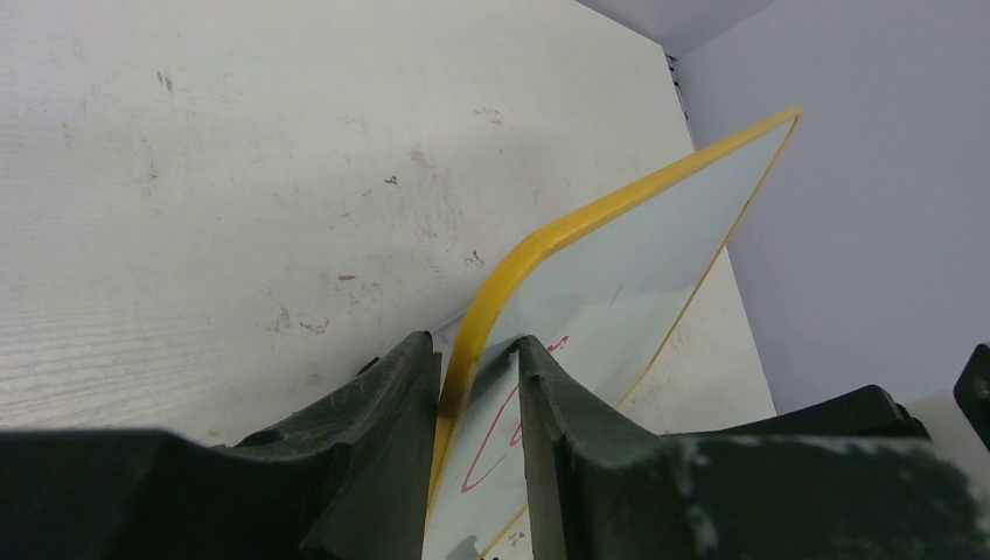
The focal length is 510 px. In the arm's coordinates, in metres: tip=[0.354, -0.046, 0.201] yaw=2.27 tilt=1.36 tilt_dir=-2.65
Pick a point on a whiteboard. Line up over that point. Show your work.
Whiteboard: pixel (620, 259)
Spot straight below the gripper: (246, 409)
Gap right in the image ≈ 0.055 m
Gap up in the image ≈ 0.040 m
Image right, in the arm's axes = (cos(yaw), sin(yaw)) = (cos(2.27), sin(2.27)) = (-0.644, 0.765)
Image up, in the arm's axes = (-sin(yaw), cos(yaw)) = (-0.765, -0.644)
Move = gap right × image right + gap up × image up = 0.055 × (-0.644, 0.765) + 0.040 × (-0.765, -0.644) = (-0.066, 0.016) m
Goal = tip + move = (0.354, -0.046) + (-0.066, 0.016) = (0.288, -0.030) m
Distance to move = √((-0.066)² + 0.016²) = 0.068 m
Lined up before moving (within 0.02 m)? 0.068 ≥ 0.02, so no
